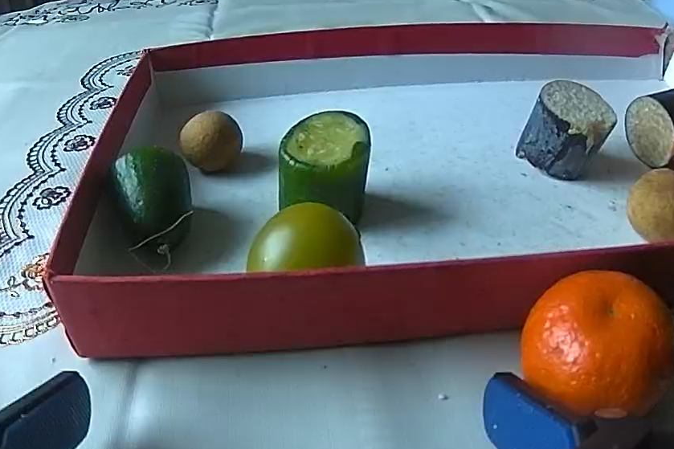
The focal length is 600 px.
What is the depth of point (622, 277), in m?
0.142
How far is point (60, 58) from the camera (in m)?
0.417
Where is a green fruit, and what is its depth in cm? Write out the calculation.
Position in the image: (311, 234)
Opposite edges: (253, 239), (357, 232)
Apparent size = √((357 − 253)² + (239 − 232)²) = 104 px
Real size ≈ 3.0 cm
Depth = focal length × real size ÷ apparent size = 600 × 3.0 ÷ 104 = 17.3 cm
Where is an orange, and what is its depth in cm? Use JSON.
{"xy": [596, 344], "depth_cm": 12.8}
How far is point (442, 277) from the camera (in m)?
0.154
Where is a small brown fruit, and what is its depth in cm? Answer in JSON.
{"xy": [663, 202], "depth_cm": 18.6}
